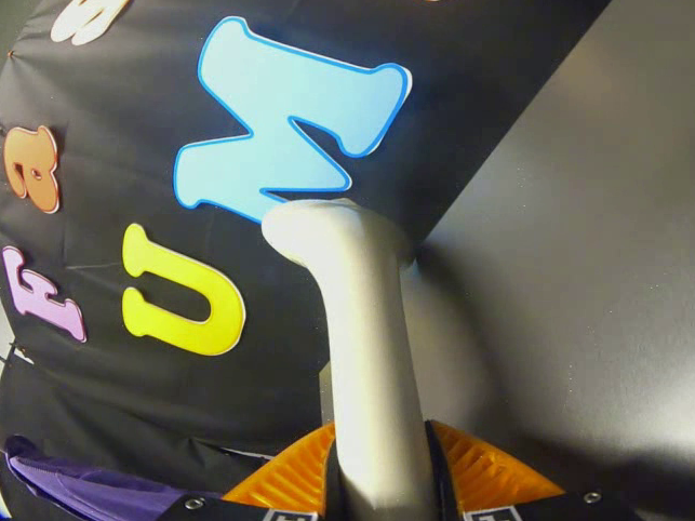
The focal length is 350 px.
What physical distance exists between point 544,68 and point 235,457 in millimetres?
1316

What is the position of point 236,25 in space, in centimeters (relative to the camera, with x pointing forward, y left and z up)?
(37.0, 16.8, 37.3)

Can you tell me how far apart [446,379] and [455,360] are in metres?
0.017

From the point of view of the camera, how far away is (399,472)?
0.307 feet

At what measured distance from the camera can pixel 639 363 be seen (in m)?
0.104

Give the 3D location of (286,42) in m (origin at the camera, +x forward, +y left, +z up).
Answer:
(0.386, 0.092, 0.333)

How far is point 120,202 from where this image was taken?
55.3 centimetres

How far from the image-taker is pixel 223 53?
39.6 centimetres

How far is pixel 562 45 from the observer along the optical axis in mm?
339

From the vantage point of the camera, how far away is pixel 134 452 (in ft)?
2.710

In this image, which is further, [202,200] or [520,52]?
[202,200]

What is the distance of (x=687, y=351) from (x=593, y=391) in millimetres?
49

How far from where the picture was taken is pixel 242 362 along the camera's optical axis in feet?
2.477

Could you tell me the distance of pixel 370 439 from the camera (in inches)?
4.14

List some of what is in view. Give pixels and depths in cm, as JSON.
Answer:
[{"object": "plain grey panel", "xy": [693, 225], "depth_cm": 9.2}]

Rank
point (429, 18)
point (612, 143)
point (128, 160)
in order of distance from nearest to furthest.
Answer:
point (612, 143) → point (429, 18) → point (128, 160)

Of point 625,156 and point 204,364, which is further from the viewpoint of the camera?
point 204,364

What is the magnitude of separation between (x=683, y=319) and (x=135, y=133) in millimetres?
674
